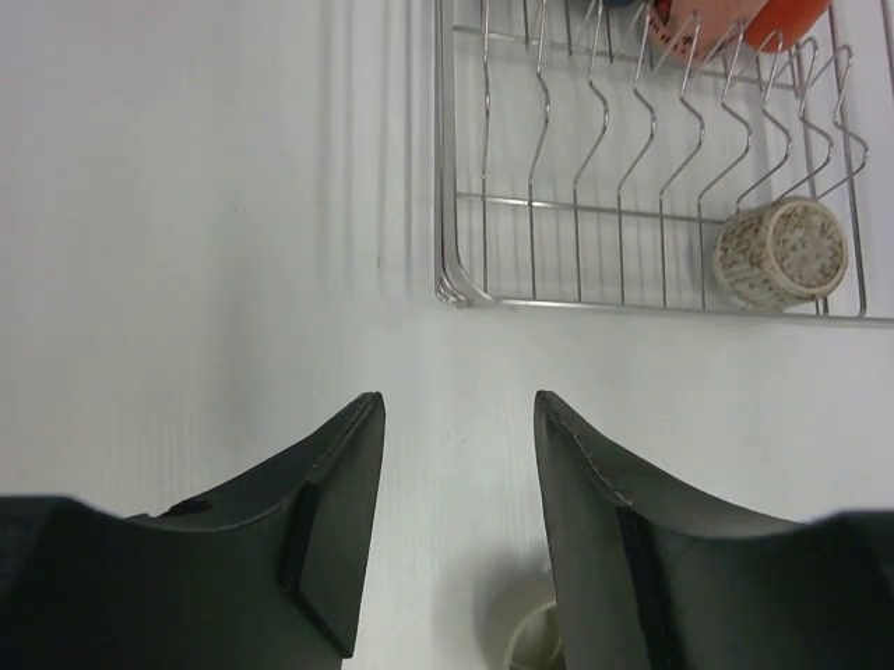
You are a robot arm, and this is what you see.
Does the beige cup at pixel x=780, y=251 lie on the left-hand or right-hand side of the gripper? right
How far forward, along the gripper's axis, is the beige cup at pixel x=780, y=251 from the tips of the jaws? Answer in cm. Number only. 16.5
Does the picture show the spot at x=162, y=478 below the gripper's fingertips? yes
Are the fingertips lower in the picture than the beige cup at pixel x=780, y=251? yes
